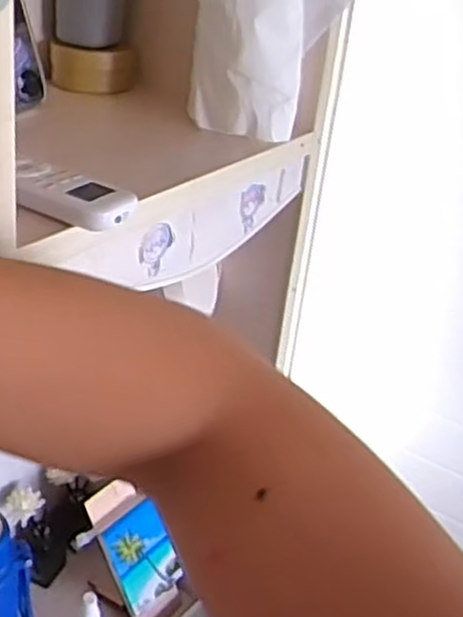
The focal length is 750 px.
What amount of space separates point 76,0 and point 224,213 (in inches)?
9.82

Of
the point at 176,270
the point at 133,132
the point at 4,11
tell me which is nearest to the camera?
the point at 4,11

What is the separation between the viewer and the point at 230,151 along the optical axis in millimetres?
589

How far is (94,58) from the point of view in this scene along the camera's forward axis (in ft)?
2.112

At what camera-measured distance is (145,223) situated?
47.2cm

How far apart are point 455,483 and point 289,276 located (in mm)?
1177

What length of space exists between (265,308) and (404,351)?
106.2cm

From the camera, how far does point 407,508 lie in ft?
0.950

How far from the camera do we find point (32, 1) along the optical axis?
24.99 inches

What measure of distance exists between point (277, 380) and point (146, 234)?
199 millimetres

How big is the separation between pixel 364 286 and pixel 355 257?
72 millimetres

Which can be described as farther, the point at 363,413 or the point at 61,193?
the point at 363,413

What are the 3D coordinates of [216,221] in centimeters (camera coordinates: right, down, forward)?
(-1.1, -6.5, 54.7)

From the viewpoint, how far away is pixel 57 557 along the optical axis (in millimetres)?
922

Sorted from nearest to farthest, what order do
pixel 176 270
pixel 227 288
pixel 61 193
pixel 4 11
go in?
1. pixel 4 11
2. pixel 61 193
3. pixel 176 270
4. pixel 227 288

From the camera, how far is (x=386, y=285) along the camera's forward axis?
164.8cm

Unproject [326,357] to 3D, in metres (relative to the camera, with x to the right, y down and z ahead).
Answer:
(0.233, 0.115, 1.895)

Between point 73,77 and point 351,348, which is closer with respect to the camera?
point 73,77

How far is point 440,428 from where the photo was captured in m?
1.677

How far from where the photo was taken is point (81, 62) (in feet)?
2.119

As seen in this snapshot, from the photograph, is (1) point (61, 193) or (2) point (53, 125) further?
(2) point (53, 125)

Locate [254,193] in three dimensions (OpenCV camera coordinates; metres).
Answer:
(0.018, -0.090, 0.577)

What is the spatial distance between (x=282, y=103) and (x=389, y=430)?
1323 millimetres
